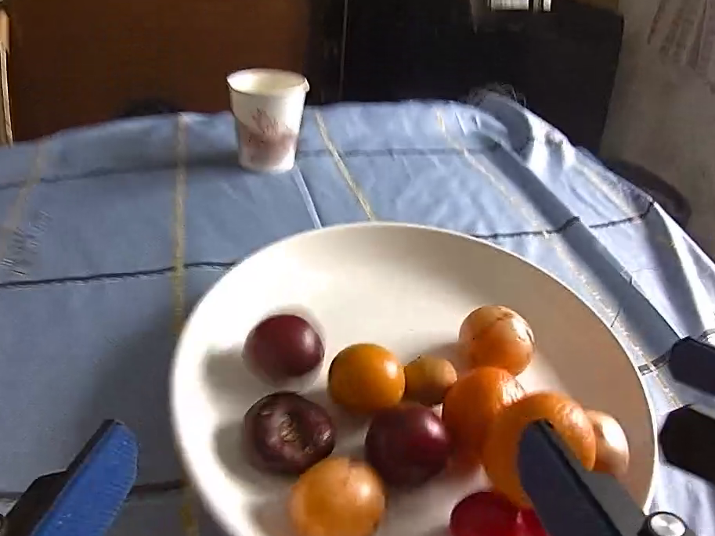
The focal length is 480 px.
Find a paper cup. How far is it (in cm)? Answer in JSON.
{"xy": [269, 101], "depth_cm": 39.3}
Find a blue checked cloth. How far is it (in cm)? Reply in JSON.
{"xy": [3, 302], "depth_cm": 28.4}
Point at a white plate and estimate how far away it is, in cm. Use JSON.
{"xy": [399, 288], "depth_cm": 31.5}
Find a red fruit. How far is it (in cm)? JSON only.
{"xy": [486, 524], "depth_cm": 17.2}
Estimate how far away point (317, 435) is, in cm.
20.7
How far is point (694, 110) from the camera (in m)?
1.104
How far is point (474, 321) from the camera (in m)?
0.259
